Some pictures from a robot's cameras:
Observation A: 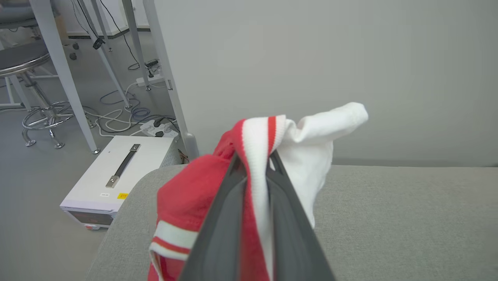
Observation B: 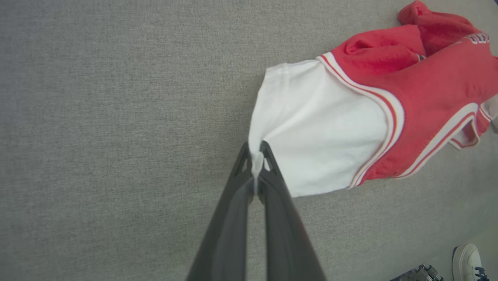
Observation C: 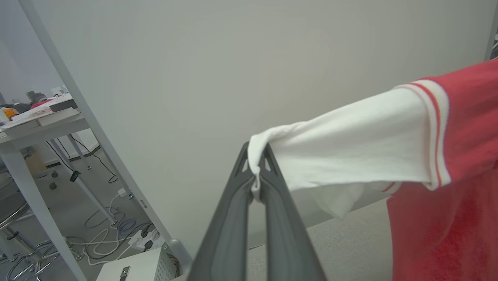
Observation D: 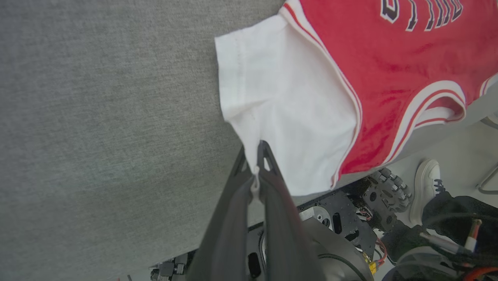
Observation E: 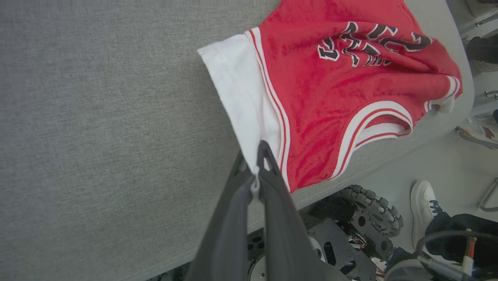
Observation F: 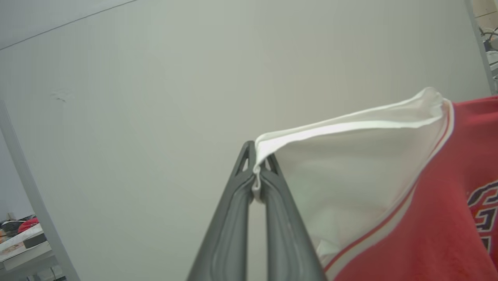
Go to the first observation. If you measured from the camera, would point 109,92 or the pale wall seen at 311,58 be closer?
The pale wall seen at 311,58.
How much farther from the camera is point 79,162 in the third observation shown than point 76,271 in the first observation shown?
70.4 inches.
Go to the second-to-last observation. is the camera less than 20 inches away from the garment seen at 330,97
Yes.
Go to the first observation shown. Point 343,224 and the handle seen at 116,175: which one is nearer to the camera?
Point 343,224.
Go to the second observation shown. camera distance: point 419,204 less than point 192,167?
No.
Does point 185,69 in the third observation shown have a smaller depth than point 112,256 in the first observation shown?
No.
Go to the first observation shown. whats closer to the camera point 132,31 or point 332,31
Point 332,31.
